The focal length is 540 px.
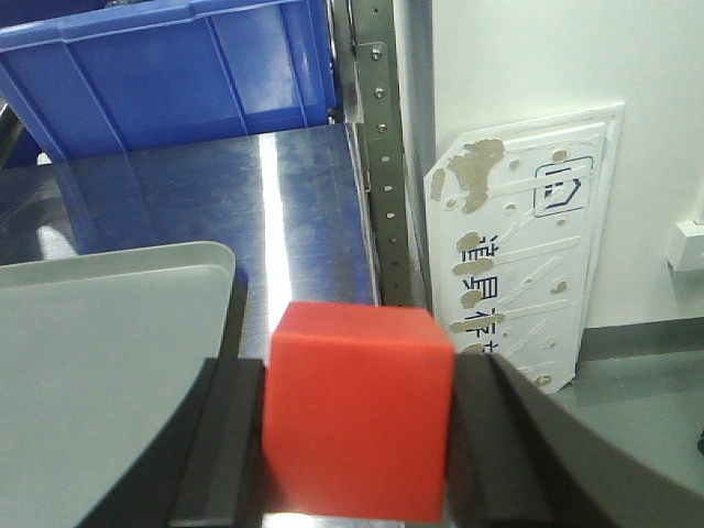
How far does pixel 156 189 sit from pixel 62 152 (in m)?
0.167

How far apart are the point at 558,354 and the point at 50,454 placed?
1049mm

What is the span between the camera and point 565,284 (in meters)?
1.040

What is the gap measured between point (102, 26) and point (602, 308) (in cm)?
103.7

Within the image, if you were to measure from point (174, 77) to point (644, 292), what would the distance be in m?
0.989

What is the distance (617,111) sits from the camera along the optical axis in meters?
0.846

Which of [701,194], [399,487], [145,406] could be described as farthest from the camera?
[701,194]

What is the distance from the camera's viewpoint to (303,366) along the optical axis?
93mm

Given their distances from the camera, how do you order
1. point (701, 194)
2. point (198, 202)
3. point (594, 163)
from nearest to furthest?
point (198, 202) → point (594, 163) → point (701, 194)

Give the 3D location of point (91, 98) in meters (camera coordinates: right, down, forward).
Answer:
(-0.267, -0.153, 0.560)

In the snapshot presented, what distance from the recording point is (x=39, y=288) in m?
0.416

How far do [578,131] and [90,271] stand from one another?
2.405 feet

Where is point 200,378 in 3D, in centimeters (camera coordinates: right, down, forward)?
(-2.8, 2.4, 10.0)

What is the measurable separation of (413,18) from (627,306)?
29.26 inches

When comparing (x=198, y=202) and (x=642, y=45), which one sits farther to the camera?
(x=642, y=45)

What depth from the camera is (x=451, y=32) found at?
76.4 centimetres

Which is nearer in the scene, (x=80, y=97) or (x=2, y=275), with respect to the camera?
(x=2, y=275)

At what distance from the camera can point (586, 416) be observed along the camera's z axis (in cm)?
119.7

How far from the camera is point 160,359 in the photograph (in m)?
0.356

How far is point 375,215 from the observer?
802mm

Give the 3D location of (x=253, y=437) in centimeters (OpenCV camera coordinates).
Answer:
(-1.6, 3.2, 9.1)

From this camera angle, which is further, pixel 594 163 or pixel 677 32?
pixel 594 163

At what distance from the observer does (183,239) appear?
0.452m
